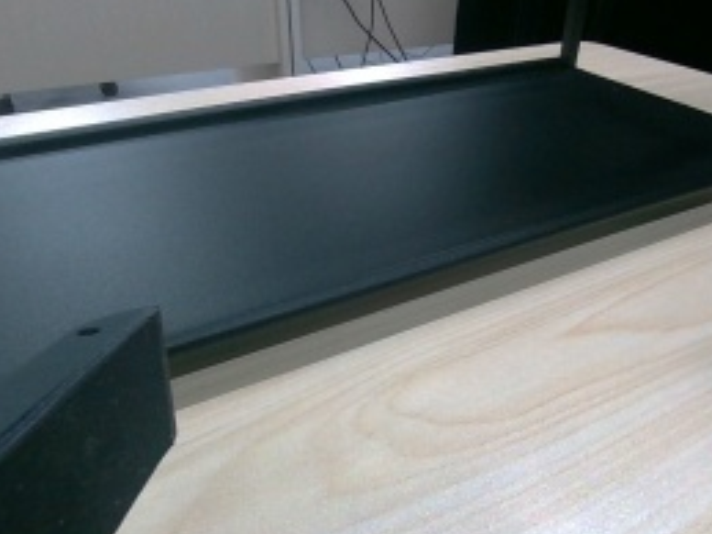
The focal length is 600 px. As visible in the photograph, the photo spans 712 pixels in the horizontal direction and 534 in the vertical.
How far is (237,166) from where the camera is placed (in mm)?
283

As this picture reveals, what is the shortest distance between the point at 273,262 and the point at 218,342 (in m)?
0.05

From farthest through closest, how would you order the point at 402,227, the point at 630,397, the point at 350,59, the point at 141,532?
the point at 350,59 > the point at 402,227 > the point at 630,397 > the point at 141,532

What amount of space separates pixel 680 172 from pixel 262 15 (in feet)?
4.71

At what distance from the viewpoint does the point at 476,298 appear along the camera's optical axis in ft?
0.66

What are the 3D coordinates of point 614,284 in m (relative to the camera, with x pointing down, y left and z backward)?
(0.006, -0.094, -0.209)

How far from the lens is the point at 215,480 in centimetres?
14.4

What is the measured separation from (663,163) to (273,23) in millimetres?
1437

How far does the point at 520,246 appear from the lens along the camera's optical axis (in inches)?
8.49

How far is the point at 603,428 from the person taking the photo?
153 millimetres

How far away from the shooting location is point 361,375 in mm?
172

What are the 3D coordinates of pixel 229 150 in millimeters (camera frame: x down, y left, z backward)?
(-57, 61, -300)

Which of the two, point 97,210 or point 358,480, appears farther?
point 97,210

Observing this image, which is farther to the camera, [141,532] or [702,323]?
[702,323]

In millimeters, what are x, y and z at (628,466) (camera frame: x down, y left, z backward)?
(49, -67, -142)

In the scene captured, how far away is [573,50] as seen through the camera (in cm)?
40.5

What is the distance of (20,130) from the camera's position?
0.36 m

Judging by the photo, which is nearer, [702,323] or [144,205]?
[702,323]

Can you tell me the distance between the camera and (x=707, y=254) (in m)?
0.23

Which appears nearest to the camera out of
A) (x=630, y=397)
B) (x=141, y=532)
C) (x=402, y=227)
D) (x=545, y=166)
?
(x=141, y=532)

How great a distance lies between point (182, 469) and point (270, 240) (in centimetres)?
10.0

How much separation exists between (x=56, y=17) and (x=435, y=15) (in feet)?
3.26

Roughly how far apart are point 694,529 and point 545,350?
6.5 cm
